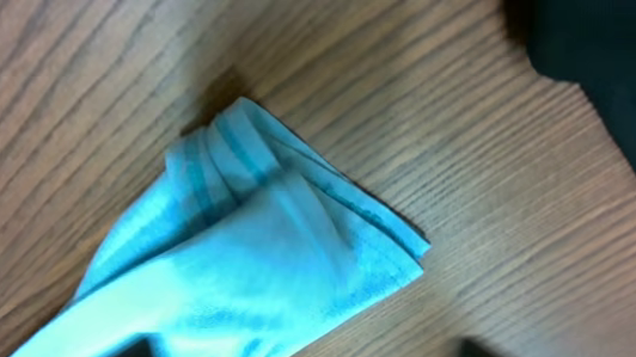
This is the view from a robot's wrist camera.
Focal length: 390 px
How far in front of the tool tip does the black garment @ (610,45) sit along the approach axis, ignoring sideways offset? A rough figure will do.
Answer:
8 cm
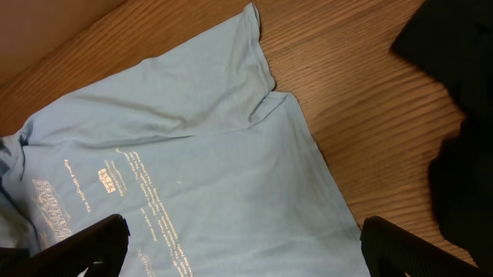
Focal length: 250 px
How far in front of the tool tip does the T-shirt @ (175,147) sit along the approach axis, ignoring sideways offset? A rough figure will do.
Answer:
25 cm
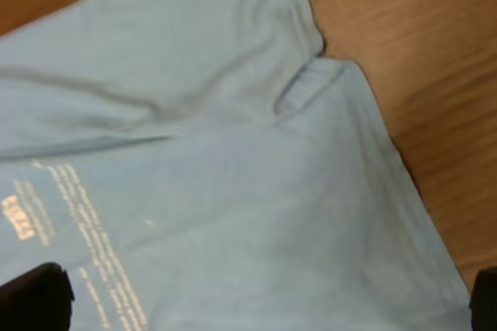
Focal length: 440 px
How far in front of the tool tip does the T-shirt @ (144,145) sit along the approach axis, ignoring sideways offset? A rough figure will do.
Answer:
24 cm
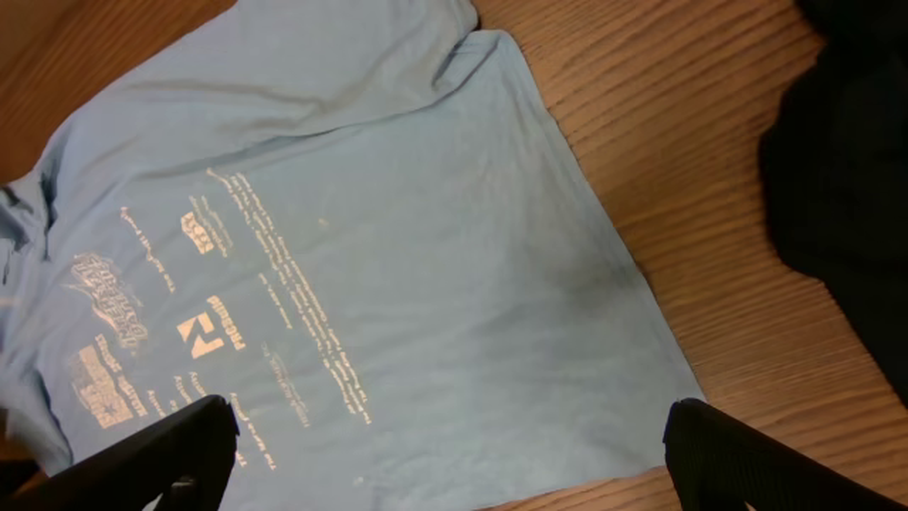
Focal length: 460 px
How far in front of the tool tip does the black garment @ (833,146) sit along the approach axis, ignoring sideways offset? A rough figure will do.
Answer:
16 cm
